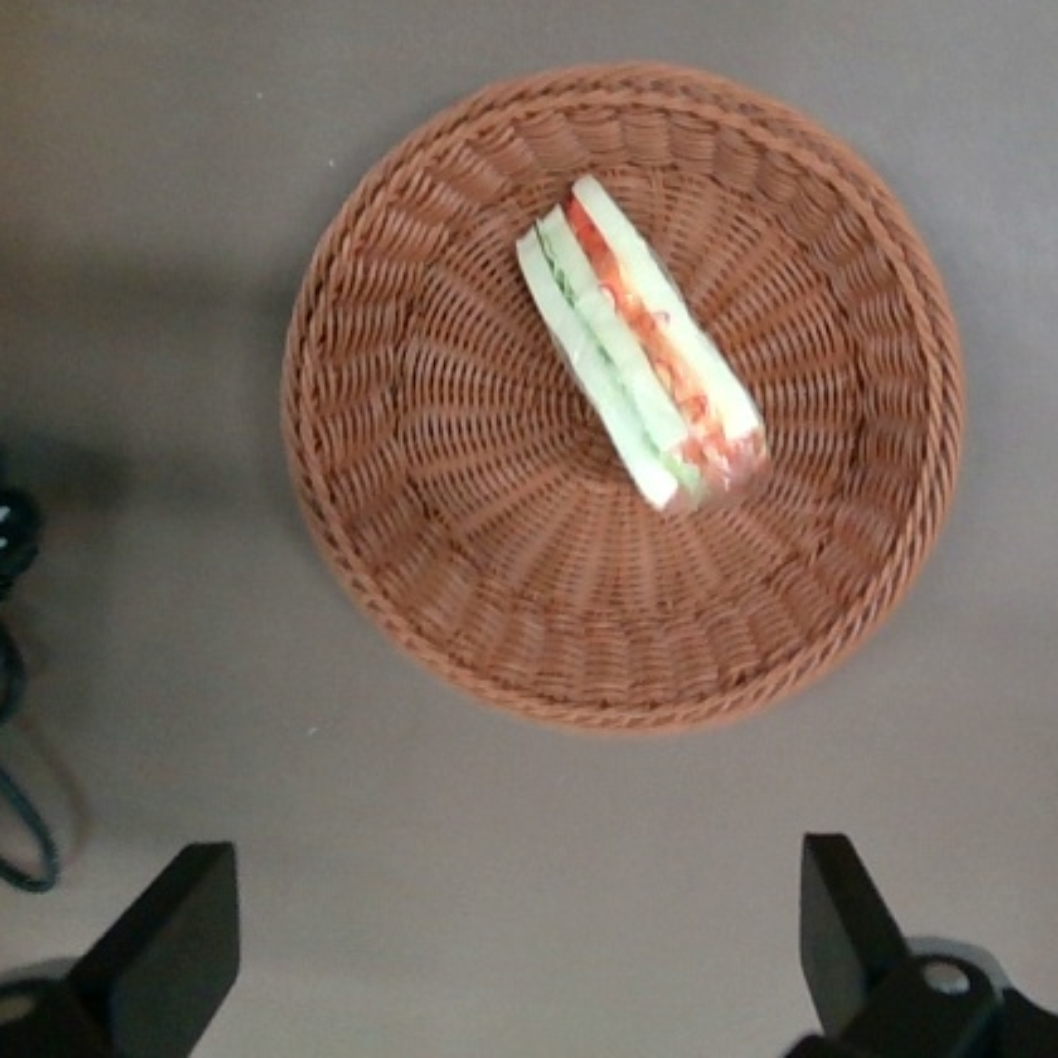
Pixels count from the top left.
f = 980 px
Is the sandwich sitting left or right of the basket located at (882, 391) in the photo?
=> left
Is the basket located at (882, 391) more than 50cm in width?
=> nope
